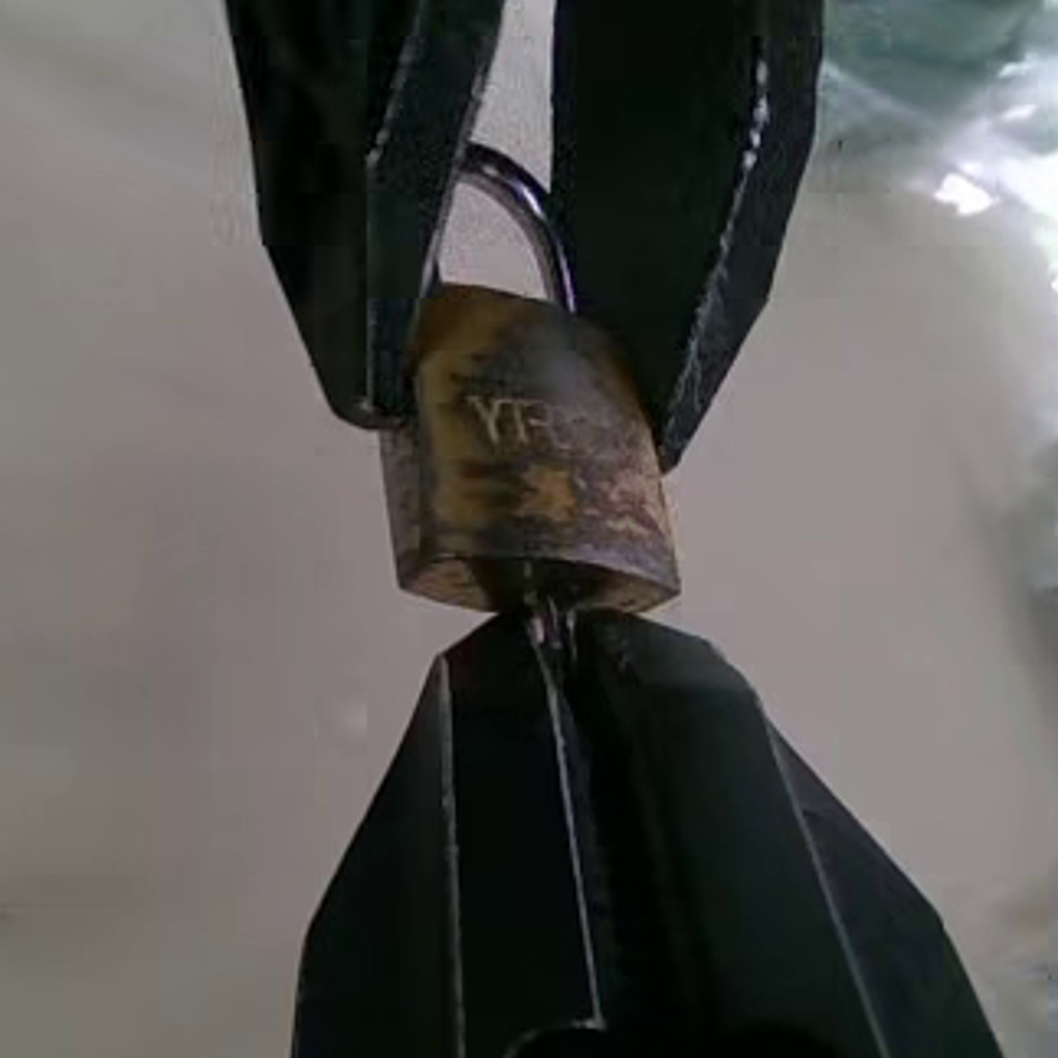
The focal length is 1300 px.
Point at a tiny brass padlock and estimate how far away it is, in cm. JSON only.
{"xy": [525, 489], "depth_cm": 9.0}
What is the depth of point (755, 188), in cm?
10.1
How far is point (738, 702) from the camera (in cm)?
7.8
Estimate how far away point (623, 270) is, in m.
0.11
